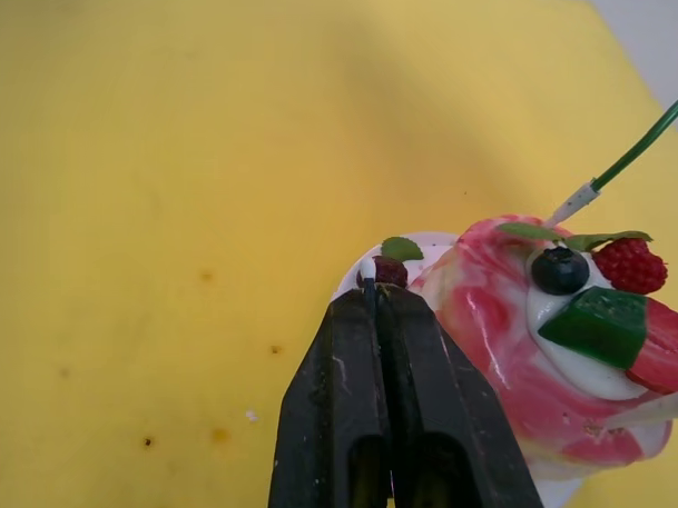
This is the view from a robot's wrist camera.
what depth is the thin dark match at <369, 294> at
Approx. 9.1 cm.
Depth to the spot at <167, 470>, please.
Approx. 13.6 cm.
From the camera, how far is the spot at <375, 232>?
Approx. 21.0 cm.
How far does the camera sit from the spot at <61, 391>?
Approx. 13.7 cm.
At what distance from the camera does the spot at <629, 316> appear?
Approx. 11.0 cm.
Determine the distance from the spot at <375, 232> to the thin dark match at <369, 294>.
Approx. 12.1 cm.
